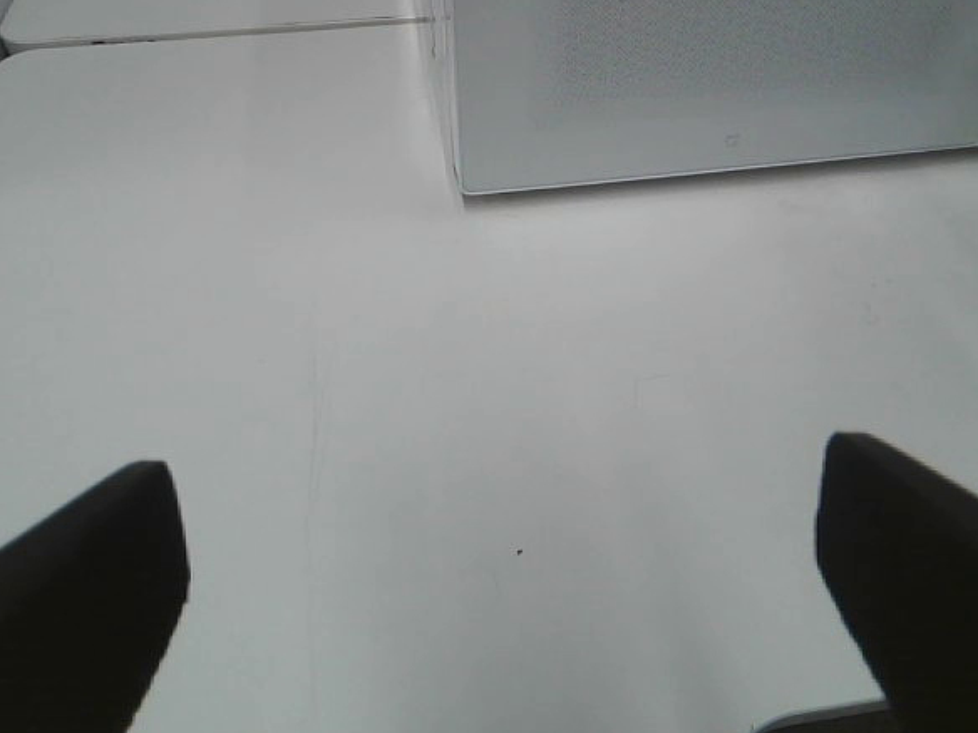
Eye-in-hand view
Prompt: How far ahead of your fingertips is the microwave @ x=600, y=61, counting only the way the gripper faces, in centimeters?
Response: Around 38.2 centimeters.

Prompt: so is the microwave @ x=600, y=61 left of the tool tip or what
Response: No.

